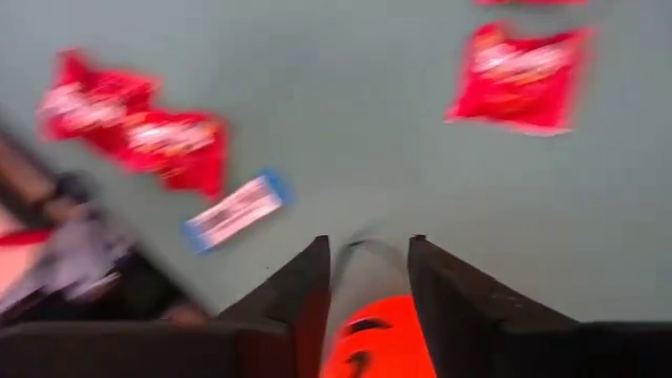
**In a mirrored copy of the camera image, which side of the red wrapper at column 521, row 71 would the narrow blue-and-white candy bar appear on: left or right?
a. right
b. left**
a.

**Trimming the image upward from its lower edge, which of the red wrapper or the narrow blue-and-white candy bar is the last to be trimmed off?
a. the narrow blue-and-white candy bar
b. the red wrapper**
b.

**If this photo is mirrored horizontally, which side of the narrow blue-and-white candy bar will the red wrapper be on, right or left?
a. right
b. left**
b.

